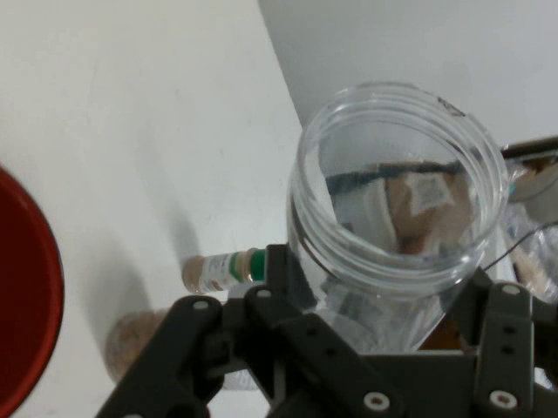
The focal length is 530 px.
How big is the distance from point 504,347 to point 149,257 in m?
0.395

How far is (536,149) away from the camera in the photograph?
843mm

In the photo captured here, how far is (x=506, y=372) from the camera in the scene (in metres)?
0.103

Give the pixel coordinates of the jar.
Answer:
[398,196]

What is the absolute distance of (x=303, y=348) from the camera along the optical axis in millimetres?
109

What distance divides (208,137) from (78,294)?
24.2cm

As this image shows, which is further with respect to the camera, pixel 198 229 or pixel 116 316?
pixel 198 229

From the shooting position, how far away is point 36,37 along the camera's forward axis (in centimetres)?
40.6

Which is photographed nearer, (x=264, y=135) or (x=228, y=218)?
(x=228, y=218)

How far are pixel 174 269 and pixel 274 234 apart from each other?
196mm

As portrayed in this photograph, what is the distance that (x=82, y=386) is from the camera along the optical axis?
0.392m

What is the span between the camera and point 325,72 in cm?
105.7

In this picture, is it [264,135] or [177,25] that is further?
[264,135]

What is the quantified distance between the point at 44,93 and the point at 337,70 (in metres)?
0.729

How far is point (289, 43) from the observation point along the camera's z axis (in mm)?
1035

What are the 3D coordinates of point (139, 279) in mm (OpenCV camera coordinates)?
(-121, 62, 458)

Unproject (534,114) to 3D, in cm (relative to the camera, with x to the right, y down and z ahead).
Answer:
(47.9, -17.7, 100.4)

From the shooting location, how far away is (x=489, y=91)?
994mm
